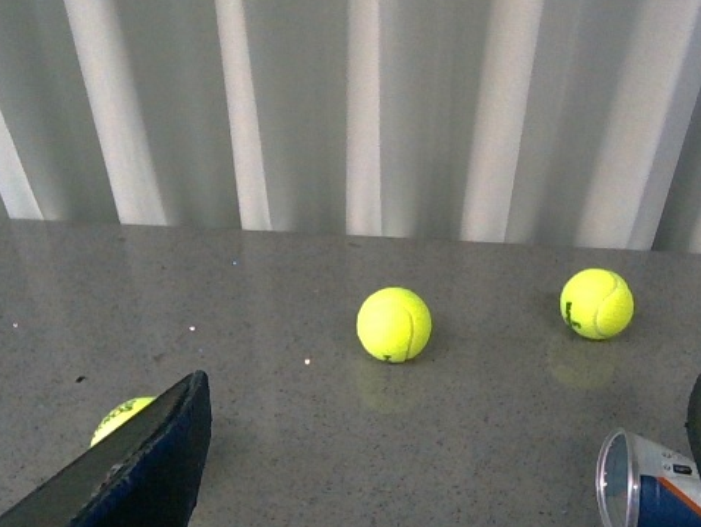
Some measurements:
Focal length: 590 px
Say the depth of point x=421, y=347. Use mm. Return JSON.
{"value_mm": 524}
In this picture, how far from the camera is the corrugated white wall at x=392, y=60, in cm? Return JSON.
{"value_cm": 62.6}
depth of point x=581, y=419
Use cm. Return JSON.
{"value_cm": 47.5}
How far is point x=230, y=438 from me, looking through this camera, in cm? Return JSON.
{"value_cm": 45.7}
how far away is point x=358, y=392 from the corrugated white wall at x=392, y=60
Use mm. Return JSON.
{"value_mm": 351}
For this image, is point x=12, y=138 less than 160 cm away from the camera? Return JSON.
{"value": true}
